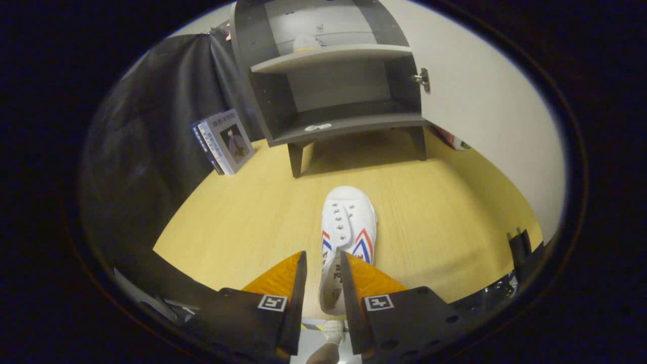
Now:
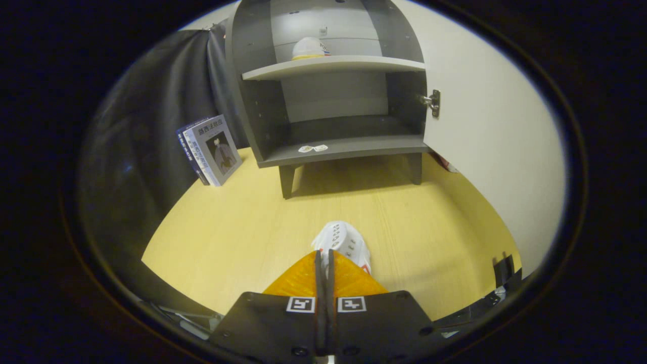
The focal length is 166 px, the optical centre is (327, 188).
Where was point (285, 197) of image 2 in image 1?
[295, 176]
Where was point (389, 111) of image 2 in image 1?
[391, 97]
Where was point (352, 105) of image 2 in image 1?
[355, 93]
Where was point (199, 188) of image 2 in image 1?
[214, 178]
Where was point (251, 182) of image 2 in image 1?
[263, 168]
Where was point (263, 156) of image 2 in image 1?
[273, 136]
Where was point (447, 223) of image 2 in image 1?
[455, 196]
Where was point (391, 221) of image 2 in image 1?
[398, 193]
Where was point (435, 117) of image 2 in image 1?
[428, 92]
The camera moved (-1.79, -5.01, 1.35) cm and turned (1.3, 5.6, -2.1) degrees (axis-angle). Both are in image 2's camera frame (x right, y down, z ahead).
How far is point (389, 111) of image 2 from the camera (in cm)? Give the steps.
In image 1: (391, 97)
Lens distortion: too large to triangulate
Depth by eye ≈ 50.3 cm
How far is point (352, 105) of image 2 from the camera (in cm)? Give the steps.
In image 1: (355, 93)
Lens distortion: too large to triangulate
Depth by eye ≈ 49.9 cm
